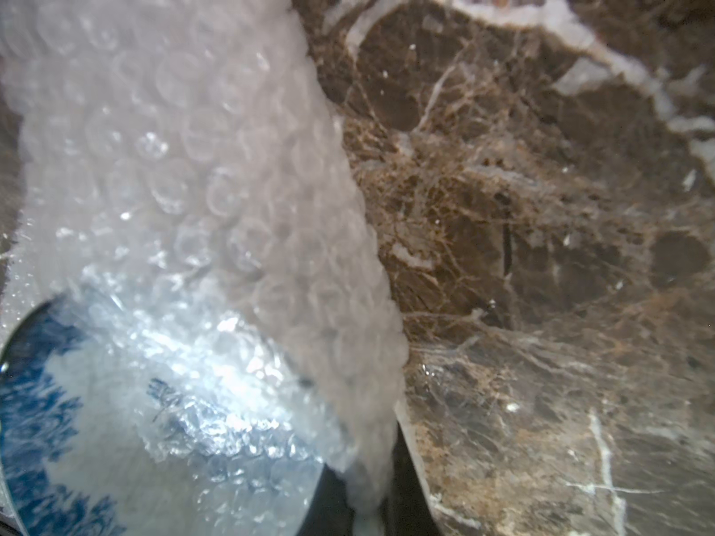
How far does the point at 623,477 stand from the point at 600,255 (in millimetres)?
86

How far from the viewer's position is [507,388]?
0.11m

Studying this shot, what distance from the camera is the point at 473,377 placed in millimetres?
115

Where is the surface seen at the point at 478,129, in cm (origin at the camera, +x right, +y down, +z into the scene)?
(3.7, -4.0, 9.1)

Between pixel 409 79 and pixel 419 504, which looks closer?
pixel 419 504

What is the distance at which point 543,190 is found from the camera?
0.09m

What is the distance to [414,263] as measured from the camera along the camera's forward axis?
0.352 ft

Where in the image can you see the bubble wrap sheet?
[200, 185]

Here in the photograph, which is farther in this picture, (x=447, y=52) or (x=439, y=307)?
(x=439, y=307)

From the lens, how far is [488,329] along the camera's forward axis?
108 millimetres

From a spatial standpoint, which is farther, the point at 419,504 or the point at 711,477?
the point at 711,477

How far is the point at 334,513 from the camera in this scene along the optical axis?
0.06m

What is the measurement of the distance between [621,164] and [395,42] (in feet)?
0.24

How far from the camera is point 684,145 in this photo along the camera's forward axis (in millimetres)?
80

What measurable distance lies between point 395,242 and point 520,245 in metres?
0.04

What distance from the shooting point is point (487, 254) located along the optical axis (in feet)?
0.33

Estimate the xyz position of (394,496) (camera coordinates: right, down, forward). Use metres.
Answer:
(0.008, 0.046, 0.065)
